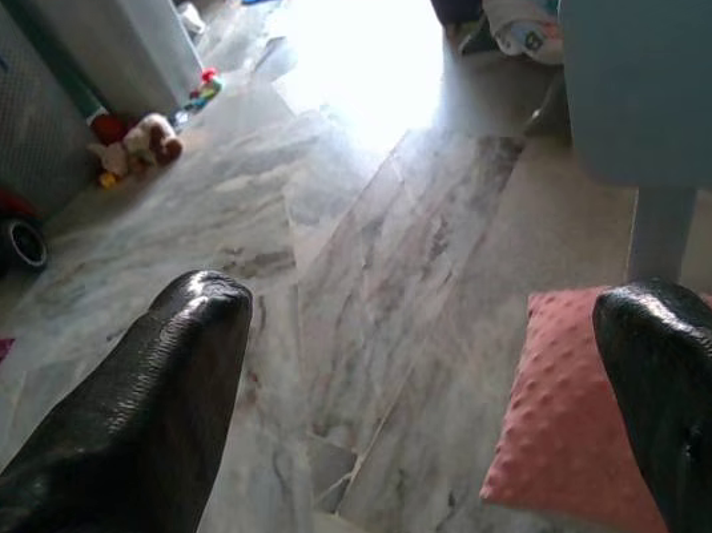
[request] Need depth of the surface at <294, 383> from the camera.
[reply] 98.8 centimeters
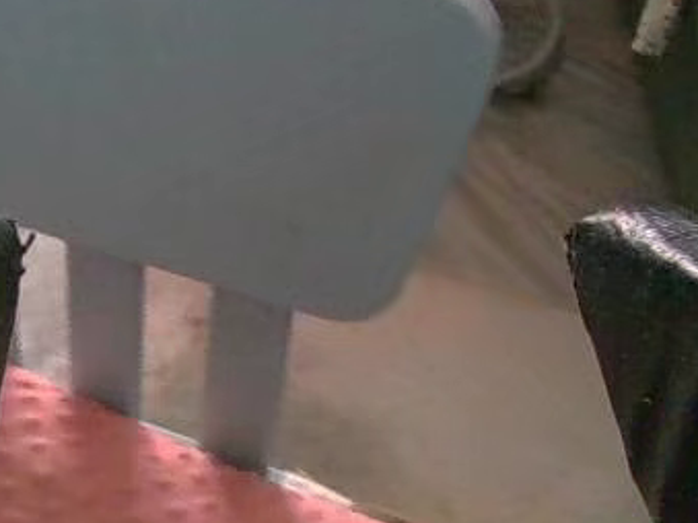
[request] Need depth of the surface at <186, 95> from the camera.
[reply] 37.4 centimeters
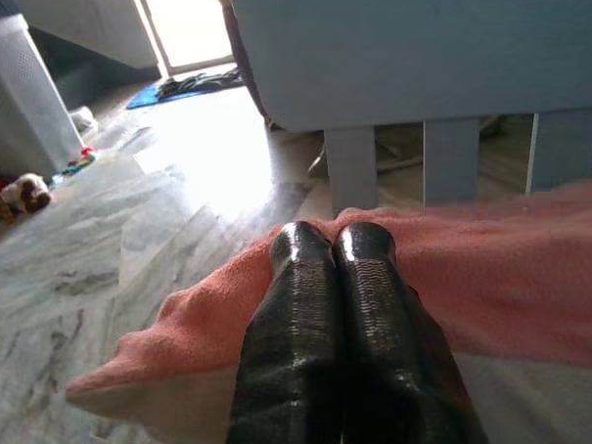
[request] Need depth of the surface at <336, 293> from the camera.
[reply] 7.0 centimeters
